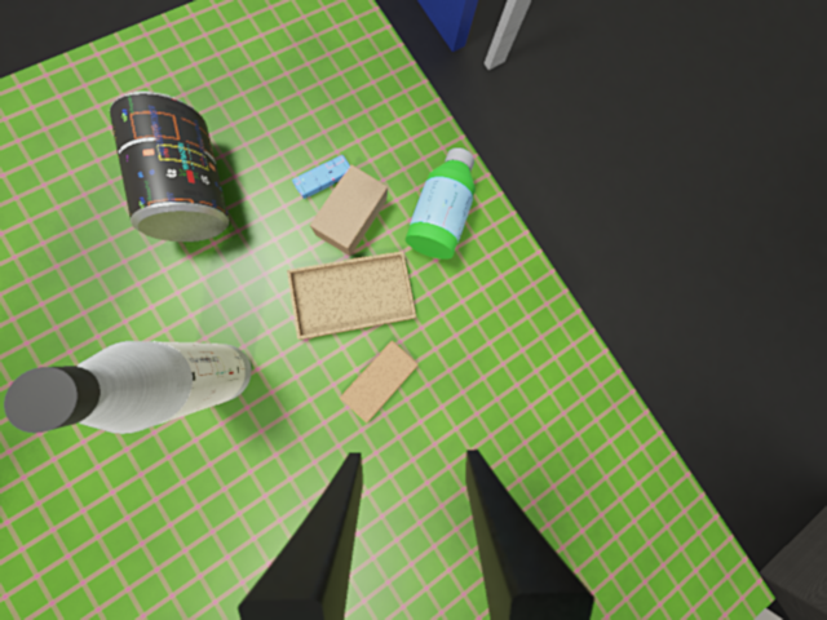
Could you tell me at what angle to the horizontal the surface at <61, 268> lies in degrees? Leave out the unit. 0
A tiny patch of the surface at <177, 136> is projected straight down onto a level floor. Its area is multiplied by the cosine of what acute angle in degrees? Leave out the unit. 39
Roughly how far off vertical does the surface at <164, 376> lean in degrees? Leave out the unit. 24
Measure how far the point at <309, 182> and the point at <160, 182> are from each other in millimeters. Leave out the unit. 128
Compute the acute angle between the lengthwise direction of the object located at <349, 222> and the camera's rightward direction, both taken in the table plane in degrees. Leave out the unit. 60
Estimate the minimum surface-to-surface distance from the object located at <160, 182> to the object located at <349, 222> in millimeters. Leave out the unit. 76
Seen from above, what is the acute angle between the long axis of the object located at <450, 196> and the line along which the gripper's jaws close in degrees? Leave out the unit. 69
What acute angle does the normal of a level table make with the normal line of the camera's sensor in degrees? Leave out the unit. 9
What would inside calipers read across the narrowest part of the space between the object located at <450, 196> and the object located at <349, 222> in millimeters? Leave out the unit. 35
